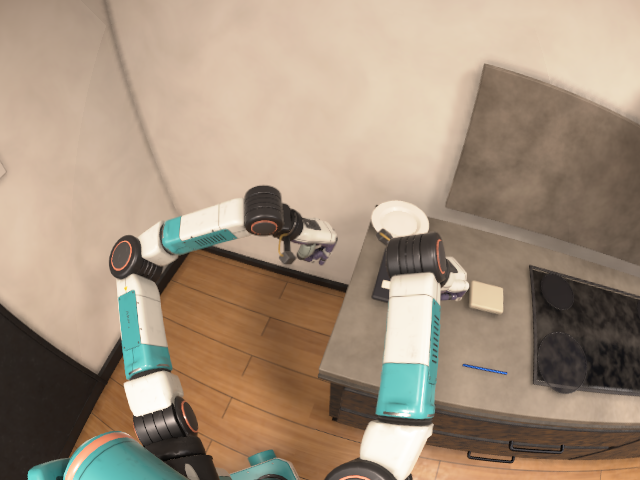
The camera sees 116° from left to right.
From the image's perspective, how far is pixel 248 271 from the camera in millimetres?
2159

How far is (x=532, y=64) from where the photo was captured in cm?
74.5

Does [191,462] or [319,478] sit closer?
[191,462]

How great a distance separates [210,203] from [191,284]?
62.5cm

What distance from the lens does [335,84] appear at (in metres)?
1.069

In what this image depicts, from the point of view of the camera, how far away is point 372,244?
43.29 inches

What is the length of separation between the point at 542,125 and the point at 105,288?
222.8cm

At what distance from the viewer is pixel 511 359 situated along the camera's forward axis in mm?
789

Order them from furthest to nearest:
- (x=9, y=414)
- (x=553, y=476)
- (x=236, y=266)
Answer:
(x=236, y=266) → (x=553, y=476) → (x=9, y=414)

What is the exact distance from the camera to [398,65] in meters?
0.936

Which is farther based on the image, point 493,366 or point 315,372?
point 315,372

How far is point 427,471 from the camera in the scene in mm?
1276

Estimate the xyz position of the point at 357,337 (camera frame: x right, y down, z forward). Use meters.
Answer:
(0.107, 0.279, 0.873)

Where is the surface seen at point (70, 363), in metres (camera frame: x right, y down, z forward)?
(-1.378, 0.682, 1.273)

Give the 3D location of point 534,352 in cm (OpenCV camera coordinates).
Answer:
(66.5, 34.9, 78.2)

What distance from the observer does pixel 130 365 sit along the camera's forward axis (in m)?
0.474

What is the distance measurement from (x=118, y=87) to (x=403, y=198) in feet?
5.086

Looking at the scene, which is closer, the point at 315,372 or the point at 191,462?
the point at 191,462

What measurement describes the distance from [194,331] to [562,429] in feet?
6.462

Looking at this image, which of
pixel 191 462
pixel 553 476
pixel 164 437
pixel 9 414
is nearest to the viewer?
pixel 191 462

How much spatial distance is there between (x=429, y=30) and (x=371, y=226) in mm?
722

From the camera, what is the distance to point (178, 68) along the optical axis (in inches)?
47.22

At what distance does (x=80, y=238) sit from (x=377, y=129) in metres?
1.532
